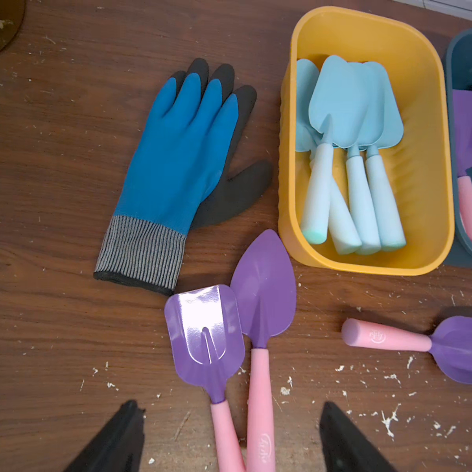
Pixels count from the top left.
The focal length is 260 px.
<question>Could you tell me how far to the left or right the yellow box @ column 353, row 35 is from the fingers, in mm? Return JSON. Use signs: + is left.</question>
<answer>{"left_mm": -134}</answer>
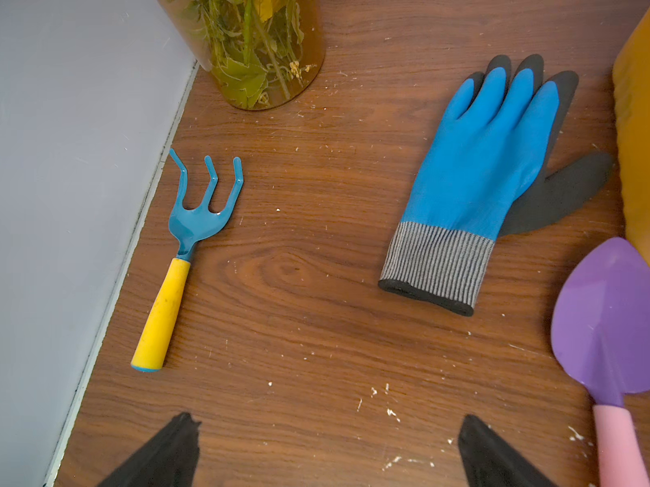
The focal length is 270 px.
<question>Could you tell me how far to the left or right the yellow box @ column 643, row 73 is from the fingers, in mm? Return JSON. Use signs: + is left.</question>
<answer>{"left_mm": -242}</answer>
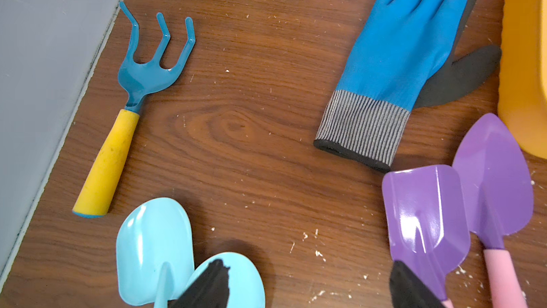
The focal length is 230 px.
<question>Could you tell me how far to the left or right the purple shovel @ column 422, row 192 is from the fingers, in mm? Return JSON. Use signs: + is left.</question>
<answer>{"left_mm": -103}</answer>
